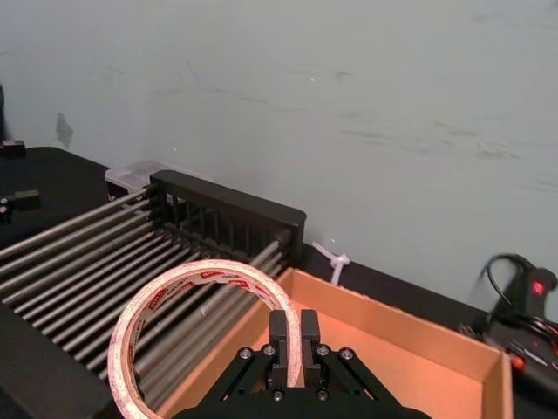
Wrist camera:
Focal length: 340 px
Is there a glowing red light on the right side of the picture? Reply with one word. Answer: Yes
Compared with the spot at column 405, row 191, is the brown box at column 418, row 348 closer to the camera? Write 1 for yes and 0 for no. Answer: 1
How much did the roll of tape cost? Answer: Can't tell from the photo.
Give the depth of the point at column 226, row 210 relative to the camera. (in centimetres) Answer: 38.7
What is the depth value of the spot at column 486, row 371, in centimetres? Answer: 28.5
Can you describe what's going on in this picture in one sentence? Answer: A black gripper holds a roll of tape with red lettering near an open orange-brown box and a row of metal rollers, with a plain grey wall behind.
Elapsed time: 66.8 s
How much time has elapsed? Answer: The elapsed time is 66.8 seconds.
